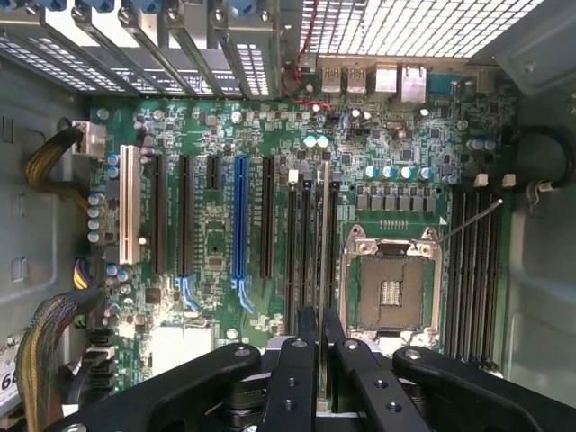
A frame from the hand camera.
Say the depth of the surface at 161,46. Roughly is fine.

178 mm

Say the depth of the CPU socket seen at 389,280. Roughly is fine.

269 mm

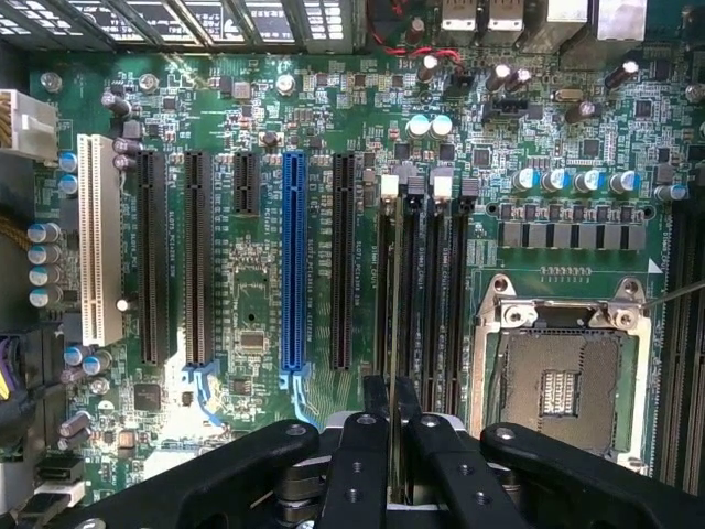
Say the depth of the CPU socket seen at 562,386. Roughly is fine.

187 mm

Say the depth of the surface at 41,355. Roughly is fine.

175 mm

